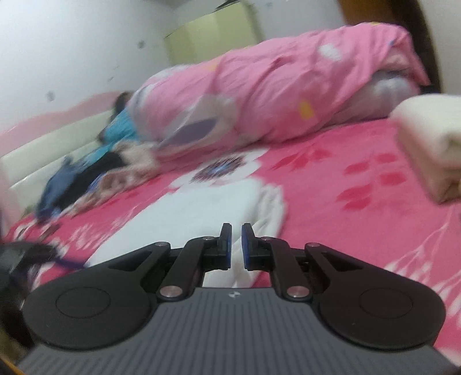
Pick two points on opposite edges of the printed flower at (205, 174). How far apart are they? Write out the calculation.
True span ≈ 23.8 cm
Edge pixels: (169, 185), (257, 160)
Span in the image = √((257 - 169)² + (185 - 160)²) = 91 px
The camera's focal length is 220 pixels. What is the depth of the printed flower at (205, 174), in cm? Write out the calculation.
Depth = focal length × true span / span in the image = 220 × 23.8 / 91 = 57.5 cm
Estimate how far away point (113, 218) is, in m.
0.463
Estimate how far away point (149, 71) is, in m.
2.003
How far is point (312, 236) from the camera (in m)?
0.237
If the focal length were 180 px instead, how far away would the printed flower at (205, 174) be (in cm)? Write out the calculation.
Depth = focal length × true span / span in the image = 180 × 23.8 / 91 = 47.1 cm
